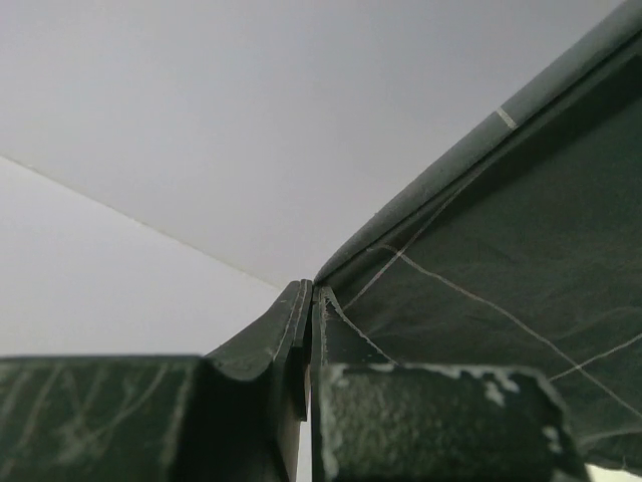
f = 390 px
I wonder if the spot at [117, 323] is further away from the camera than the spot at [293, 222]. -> no
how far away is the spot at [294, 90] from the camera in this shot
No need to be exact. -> around 450 mm
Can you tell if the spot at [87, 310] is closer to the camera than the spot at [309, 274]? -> yes
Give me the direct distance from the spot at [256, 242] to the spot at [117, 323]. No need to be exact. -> around 216 mm
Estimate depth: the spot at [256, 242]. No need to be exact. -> around 592 mm
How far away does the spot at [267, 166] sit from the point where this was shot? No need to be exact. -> around 512 mm
